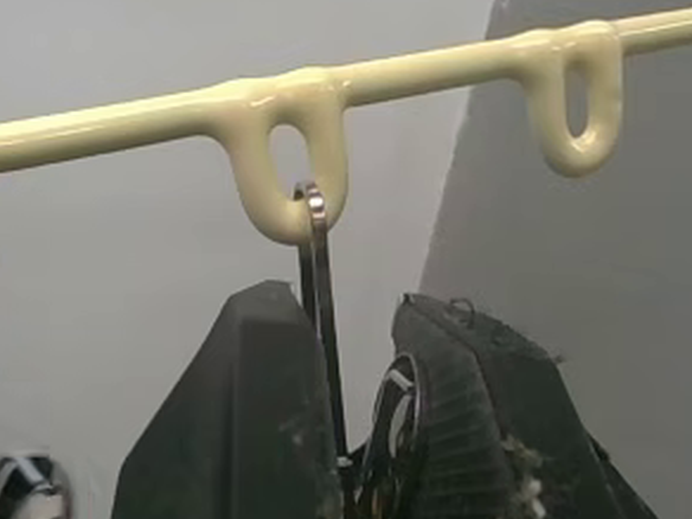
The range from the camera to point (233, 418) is 71 millimeters.
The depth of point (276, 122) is 118 millimeters.
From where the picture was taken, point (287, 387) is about 76 millimeters away.
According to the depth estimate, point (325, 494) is 67 millimeters from the camera.
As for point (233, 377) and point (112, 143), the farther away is point (112, 143).
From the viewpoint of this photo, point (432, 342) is 91 millimeters away.
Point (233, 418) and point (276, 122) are 56 millimeters apart.
